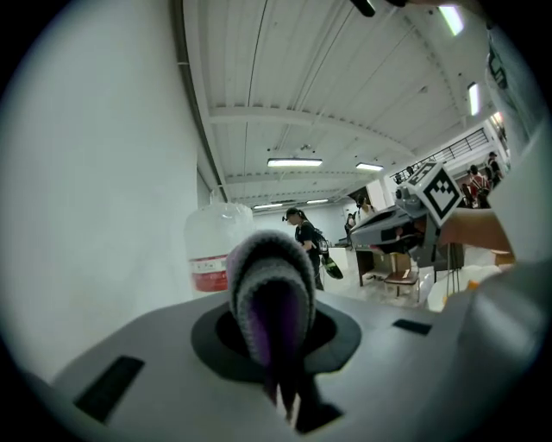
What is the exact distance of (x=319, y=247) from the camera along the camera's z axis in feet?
5.550

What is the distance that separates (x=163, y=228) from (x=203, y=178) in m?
1.949

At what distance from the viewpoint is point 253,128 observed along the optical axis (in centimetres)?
171.6

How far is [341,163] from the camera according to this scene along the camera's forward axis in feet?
10.806

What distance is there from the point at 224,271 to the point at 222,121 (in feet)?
5.673

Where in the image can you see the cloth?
(271, 293)

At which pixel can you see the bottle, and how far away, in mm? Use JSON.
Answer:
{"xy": [212, 250], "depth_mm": 338}

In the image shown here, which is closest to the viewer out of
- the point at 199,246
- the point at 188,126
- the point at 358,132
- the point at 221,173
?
the point at 199,246

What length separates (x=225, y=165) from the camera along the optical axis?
2.493m

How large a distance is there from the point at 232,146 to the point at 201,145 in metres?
0.571

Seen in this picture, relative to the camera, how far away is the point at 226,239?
0.360 m

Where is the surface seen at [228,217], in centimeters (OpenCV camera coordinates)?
(-14.4, -1.1, 38.6)

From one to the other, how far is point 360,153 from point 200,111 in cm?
354.3

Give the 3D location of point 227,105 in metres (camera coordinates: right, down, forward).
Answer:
(-0.589, -1.419, 1.241)

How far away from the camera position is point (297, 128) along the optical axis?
6.103 ft

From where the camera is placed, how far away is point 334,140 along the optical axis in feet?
7.420

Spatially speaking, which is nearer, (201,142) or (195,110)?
(195,110)

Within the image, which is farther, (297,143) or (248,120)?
(297,143)

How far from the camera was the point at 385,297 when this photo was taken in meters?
1.378
